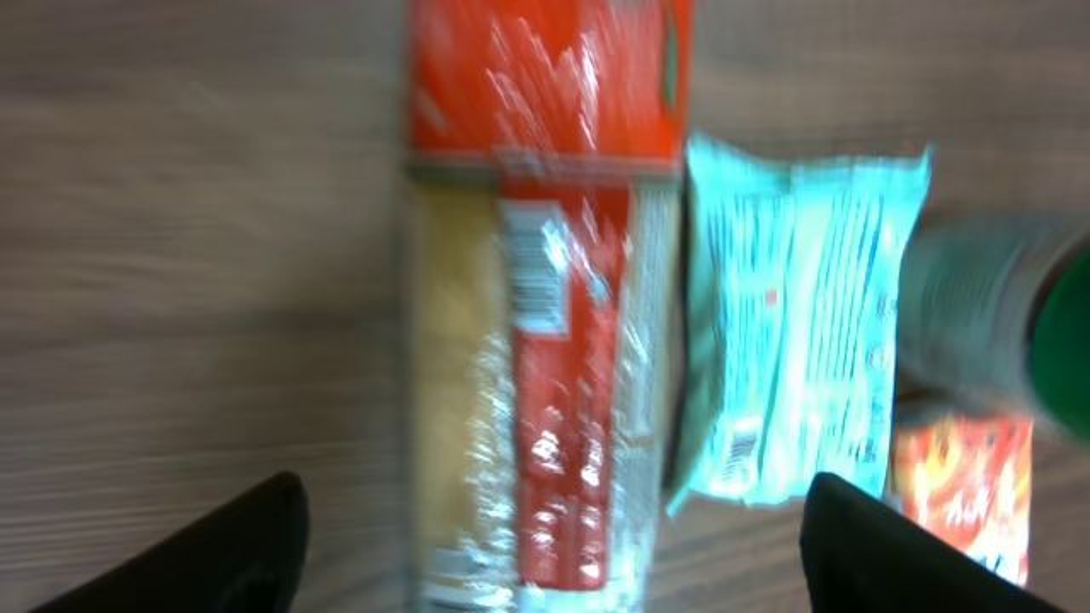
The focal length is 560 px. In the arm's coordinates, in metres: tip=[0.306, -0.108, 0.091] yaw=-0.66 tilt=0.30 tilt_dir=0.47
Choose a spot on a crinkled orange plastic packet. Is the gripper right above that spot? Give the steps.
Crinkled orange plastic packet: pixel (963, 458)
Going straight down, the gripper lands at: (512, 376)
Error right in the picture: about 0.167 m
Error up in the picture: about -0.041 m
Picture right, in the arm's axes = (cos(yaw), sin(yaw)) = (cos(-0.66), sin(-0.66)) = (0.790, -0.613)
Picture up, in the arm's axes = (-sin(yaw), cos(yaw)) = (0.613, 0.790)
Move = error right * picture right + error up * picture up = 0.167 * (0.790, -0.613) + (-0.041) * (0.613, 0.790) = (0.107, -0.135) m
Target = tip + move = (0.306, -0.108) + (0.107, -0.135) = (0.413, -0.243) m
Distance to move = sqrt(0.107^2 + (-0.135)^2) = 0.172 m
Lined up (within 0.02 m)? 0.172 >= 0.02, so no
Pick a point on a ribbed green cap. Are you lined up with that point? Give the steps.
Ribbed green cap: pixel (1061, 331)
Going straight down, the gripper lands at: (512, 376)
Error right in the picture: about 0.142 m
Error up in the picture: about 0.019 m
Picture right, in the arm's axes = (cos(yaw), sin(yaw)) = (cos(-0.66), sin(-0.66)) = (0.790, -0.613)
Picture up, in the arm's axes = (-sin(yaw), cos(yaw)) = (0.613, 0.790)
Move = error right * picture right + error up * picture up = 0.142 * (0.790, -0.613) + 0.019 * (0.613, 0.790) = (0.124, -0.072) m
Target = tip + move = (0.306, -0.108) + (0.124, -0.072) = (0.430, -0.180) m
Distance to move = sqrt(0.124^2 + (-0.072)^2) = 0.143 m
Lined up (within 0.02 m)? 0.143 >= 0.02, so no
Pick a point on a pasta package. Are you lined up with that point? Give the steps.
Pasta package: pixel (550, 79)
Going straight down, the gripper lands at: (512, 376)
Error right in the picture: about 0.012 m
Error up in the picture: about 0.086 m
Picture right, in the arm's axes = (cos(yaw), sin(yaw)) = (cos(-0.66), sin(-0.66)) = (0.790, -0.613)
Picture up, in the arm's axes = (-sin(yaw), cos(yaw)) = (0.613, 0.790)
Move = error right * picture right + error up * picture up = 0.012 * (0.790, -0.613) + 0.086 * (0.613, 0.790) = (0.062, 0.061) m
Target = tip + move = (0.306, -0.108) + (0.062, 0.061) = (0.368, -0.047) m
Distance to move = sqrt(0.062^2 + 0.061^2) = 0.087 m
Lined up (within 0.02 m)? 0.087 >= 0.02, so no
